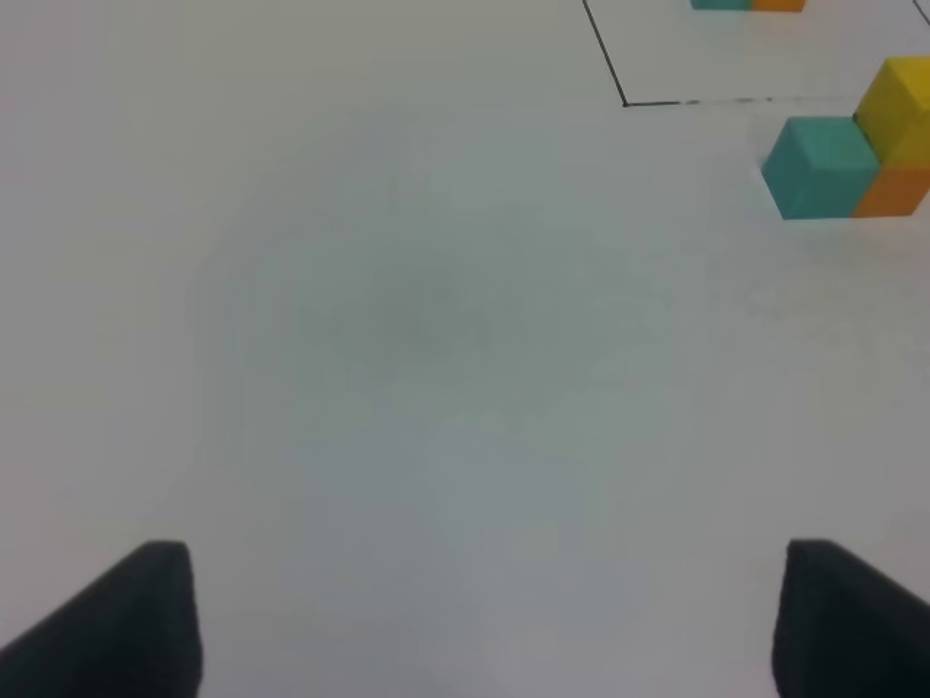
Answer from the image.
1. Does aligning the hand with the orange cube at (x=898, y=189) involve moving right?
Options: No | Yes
Yes
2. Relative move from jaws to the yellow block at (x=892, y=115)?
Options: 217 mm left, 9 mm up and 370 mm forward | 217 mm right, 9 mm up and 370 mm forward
217 mm right, 9 mm up and 370 mm forward
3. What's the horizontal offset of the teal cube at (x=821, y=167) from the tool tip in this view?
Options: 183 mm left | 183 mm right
183 mm right
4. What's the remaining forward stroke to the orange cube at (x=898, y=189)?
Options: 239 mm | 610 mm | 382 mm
382 mm
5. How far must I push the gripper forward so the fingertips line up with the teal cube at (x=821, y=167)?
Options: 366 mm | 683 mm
366 mm
